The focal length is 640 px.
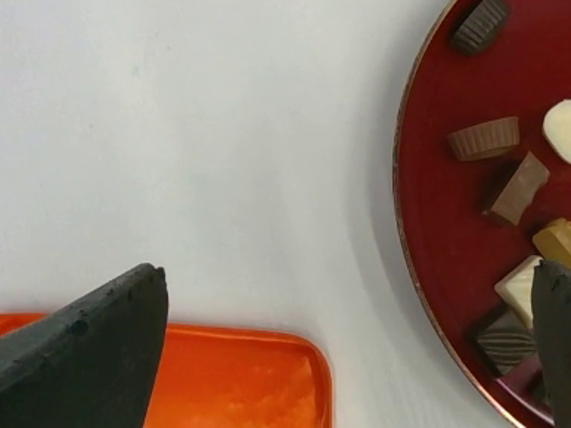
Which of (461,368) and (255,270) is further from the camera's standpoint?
(255,270)

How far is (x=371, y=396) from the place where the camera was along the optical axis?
1.020 feet

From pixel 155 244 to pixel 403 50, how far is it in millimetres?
166

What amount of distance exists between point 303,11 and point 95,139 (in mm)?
132

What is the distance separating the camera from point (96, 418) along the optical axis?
0.369ft

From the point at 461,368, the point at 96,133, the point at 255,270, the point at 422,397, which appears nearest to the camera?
the point at 461,368

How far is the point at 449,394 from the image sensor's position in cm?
30.7

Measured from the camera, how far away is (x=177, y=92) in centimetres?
35.0

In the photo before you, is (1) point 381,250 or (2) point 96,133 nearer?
(1) point 381,250

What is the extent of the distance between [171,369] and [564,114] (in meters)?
0.230

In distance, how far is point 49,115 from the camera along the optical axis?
35.6 centimetres

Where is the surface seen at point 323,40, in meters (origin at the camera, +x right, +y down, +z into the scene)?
(0.022, -0.095, 0.346)

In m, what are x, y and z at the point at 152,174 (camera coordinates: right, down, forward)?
(-0.068, -0.021, 0.343)

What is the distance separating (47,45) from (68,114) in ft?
0.141

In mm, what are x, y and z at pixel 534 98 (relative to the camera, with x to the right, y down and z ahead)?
(132, -61, 322)

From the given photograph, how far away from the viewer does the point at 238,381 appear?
0.316 meters

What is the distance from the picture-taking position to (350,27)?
13.60 inches

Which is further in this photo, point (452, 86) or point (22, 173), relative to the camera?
point (22, 173)

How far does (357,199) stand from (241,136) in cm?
7.1

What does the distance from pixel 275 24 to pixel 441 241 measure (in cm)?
14.9

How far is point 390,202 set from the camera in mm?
327

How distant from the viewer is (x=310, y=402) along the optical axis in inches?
12.20

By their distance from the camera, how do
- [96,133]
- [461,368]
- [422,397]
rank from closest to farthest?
[461,368]
[422,397]
[96,133]
